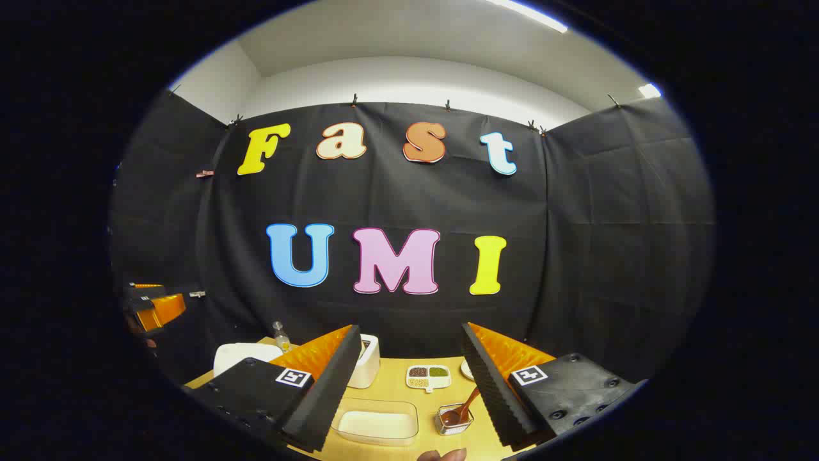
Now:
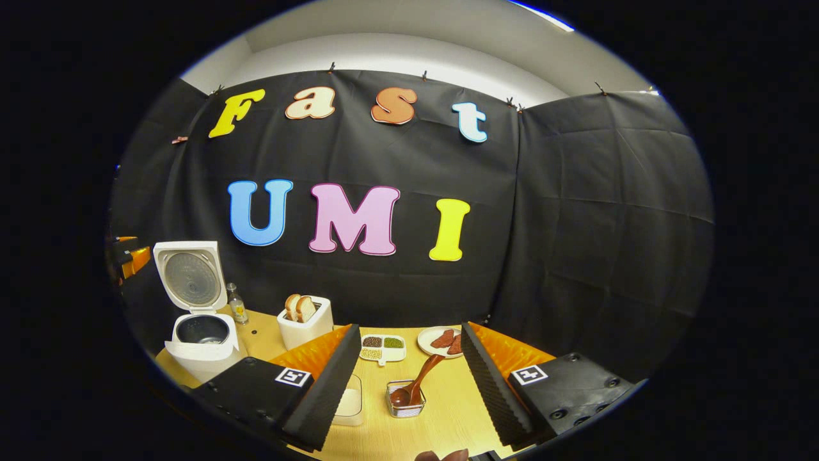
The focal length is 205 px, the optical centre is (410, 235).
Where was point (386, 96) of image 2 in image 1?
[416, 132]
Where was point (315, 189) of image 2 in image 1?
[357, 234]
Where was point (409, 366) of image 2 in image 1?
[455, 391]
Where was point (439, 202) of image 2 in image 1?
[477, 240]
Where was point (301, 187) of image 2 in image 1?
[343, 231]
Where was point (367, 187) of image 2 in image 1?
[408, 231]
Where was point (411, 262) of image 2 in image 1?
[453, 298]
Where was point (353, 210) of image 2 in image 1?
[396, 253]
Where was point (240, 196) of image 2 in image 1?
[280, 239]
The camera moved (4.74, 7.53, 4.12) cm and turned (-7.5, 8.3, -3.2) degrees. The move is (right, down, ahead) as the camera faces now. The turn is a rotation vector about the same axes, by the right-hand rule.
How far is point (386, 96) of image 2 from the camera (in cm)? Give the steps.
Match in image 1: (416, 132)
Lens distortion: too large to triangulate
Estimated depth ≈ 74.2 cm
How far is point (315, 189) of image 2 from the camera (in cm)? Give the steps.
Match in image 1: (357, 234)
Lens distortion: too large to triangulate
Estimated depth ≈ 73.8 cm
